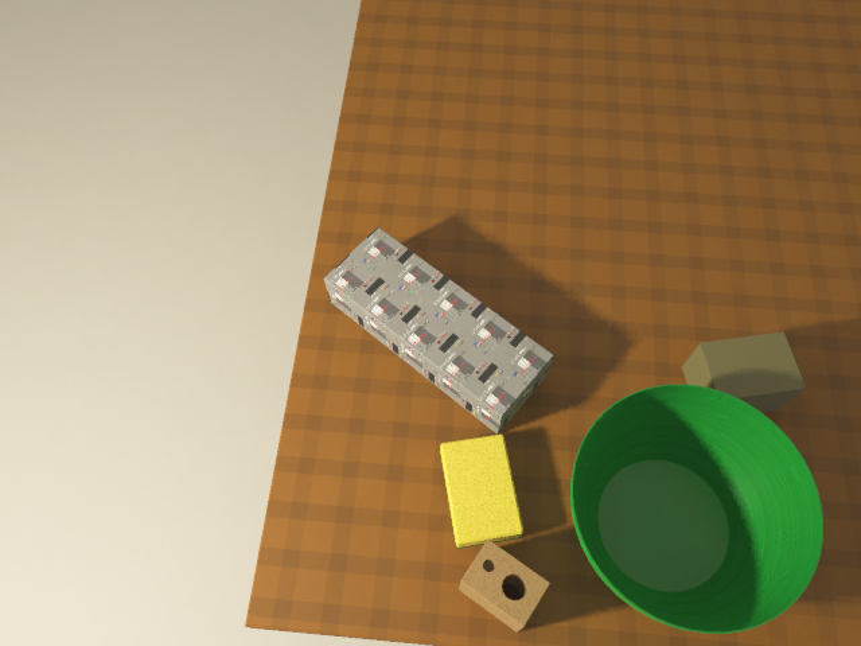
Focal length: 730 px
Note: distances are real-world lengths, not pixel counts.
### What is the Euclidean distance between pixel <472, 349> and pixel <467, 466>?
12 cm

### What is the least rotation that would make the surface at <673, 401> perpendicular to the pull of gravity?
75°

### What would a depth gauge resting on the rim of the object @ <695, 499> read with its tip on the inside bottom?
10 cm

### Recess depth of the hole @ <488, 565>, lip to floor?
1 cm

